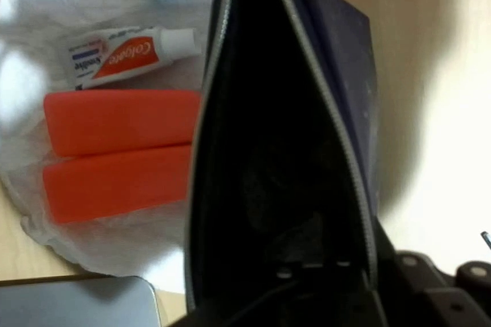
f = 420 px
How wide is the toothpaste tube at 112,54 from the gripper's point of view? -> approx. 1.2in
